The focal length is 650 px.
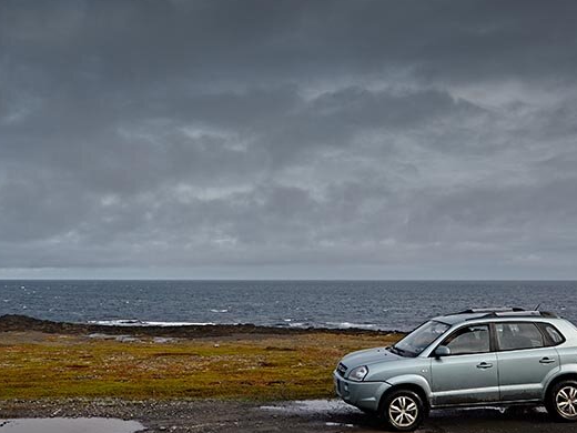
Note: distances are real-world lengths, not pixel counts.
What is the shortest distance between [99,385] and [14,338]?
1696 inches

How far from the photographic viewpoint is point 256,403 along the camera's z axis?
60.9 ft

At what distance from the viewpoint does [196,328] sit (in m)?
73.9

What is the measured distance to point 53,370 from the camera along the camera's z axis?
29848 mm

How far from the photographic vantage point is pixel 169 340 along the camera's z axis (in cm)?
6029

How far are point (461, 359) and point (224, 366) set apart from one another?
712 inches

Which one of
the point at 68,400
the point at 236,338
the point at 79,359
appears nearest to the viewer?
the point at 68,400

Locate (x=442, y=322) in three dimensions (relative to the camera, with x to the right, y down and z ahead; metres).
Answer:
(3.56, 2.47, 15.26)

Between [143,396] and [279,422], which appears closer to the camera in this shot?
[279,422]

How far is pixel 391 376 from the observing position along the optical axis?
1416 cm

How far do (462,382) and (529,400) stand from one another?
1712 millimetres

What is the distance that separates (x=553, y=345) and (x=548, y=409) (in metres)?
1.43

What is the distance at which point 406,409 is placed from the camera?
14.1m

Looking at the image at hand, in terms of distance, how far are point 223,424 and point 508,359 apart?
264 inches

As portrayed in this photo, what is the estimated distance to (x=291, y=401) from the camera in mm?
18880

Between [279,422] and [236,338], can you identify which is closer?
[279,422]

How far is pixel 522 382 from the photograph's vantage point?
48.4ft

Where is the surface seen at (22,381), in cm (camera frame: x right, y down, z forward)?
(-1060, 659, 2532)

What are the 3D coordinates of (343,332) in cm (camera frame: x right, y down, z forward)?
(595, 1271, 7113)

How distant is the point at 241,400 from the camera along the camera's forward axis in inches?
759

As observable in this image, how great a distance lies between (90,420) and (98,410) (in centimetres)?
139

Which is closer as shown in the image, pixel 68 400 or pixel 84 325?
pixel 68 400

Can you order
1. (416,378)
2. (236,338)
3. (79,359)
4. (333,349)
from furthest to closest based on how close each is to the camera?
(236,338) → (333,349) → (79,359) → (416,378)
